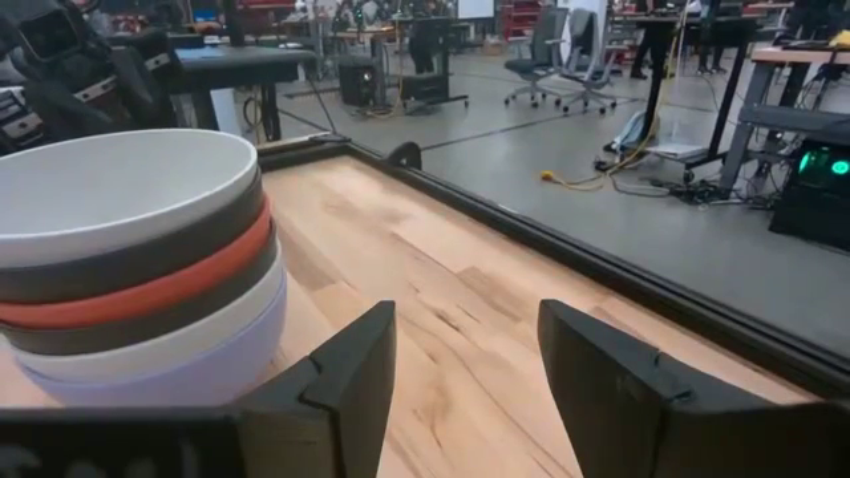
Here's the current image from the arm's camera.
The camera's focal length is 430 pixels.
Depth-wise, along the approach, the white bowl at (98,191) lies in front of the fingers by 17.7 cm.
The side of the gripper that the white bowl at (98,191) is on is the left.
